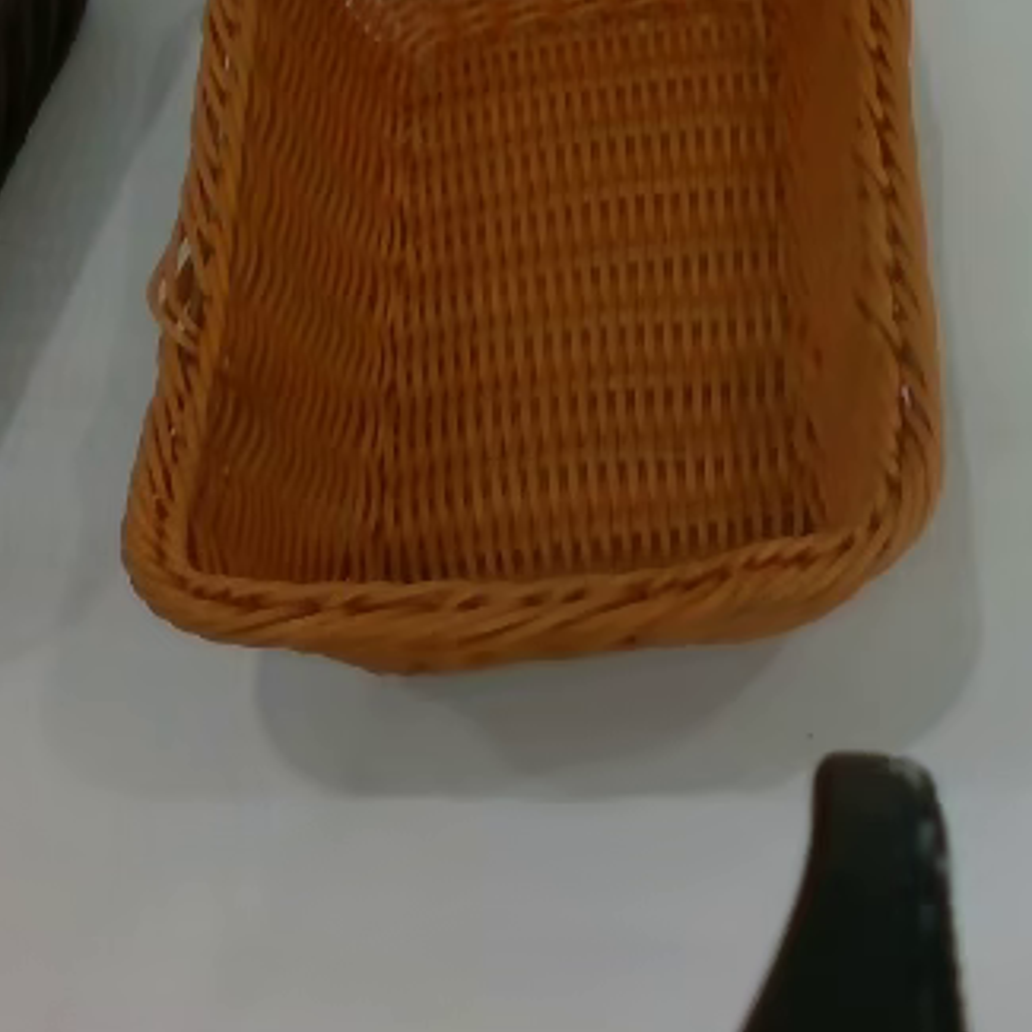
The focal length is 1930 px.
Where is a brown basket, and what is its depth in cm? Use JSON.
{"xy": [541, 220], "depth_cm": 56.9}
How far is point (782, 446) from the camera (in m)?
0.519
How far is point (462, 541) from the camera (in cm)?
51.7
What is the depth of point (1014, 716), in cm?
48.4
